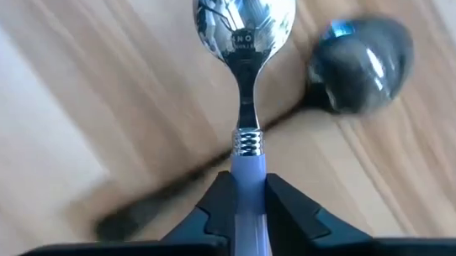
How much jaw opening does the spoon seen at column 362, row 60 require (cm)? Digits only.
4.7
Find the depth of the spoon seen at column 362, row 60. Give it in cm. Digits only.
11.7
